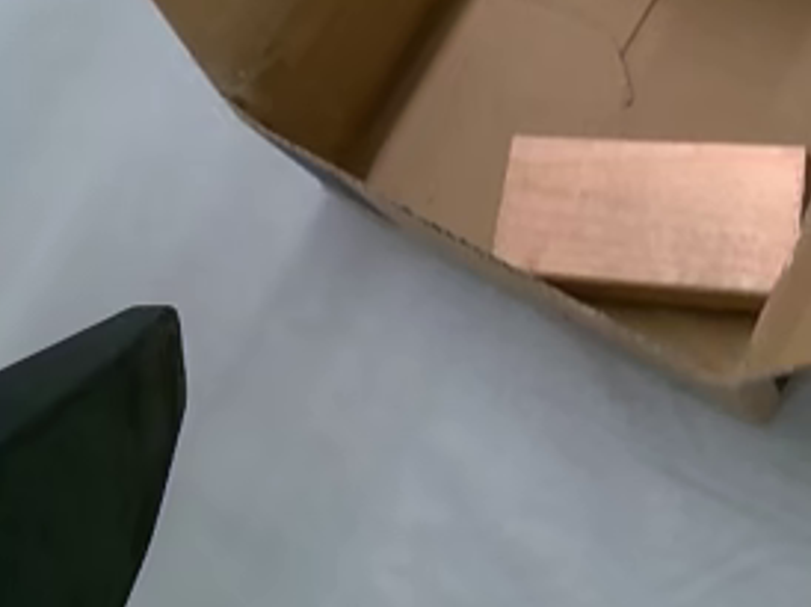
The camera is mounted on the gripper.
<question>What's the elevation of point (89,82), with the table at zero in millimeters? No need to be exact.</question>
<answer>It's 0 mm up.</answer>
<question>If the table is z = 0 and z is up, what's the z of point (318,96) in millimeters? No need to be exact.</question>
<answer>Its height is 54 mm.</answer>
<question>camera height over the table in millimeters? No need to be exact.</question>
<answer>The camera is at 482 mm.</answer>
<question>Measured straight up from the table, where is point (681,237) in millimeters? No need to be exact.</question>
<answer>Its height is 43 mm.</answer>
